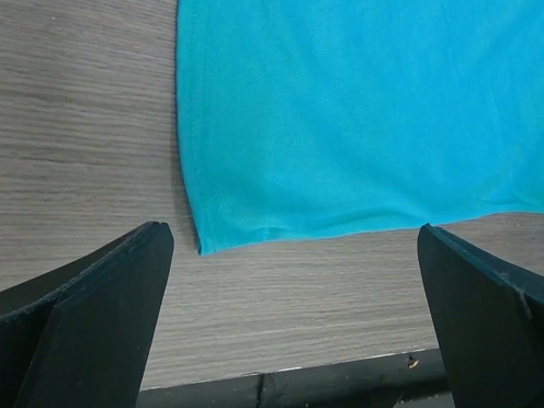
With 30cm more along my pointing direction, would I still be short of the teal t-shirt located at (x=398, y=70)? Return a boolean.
False
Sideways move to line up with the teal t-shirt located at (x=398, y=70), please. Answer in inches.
2.8in to the right
